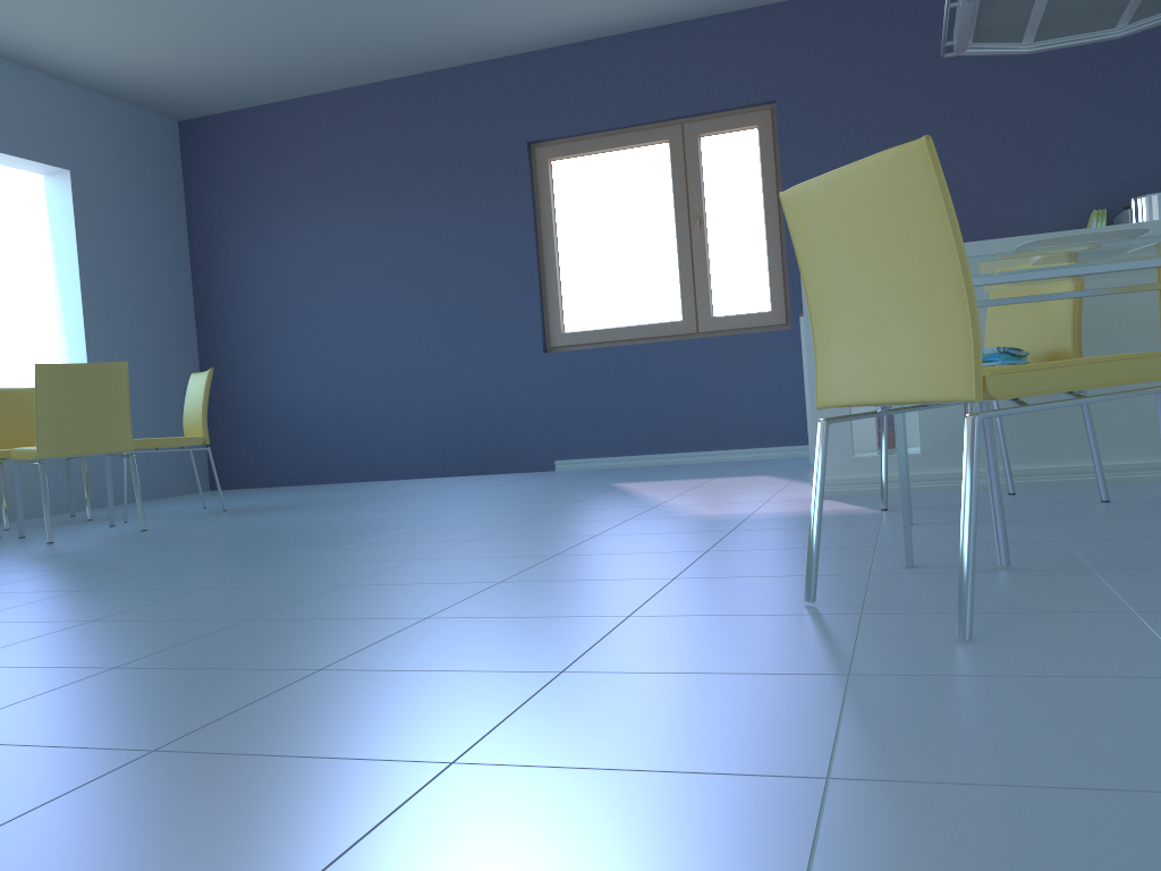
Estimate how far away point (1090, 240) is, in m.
1.936
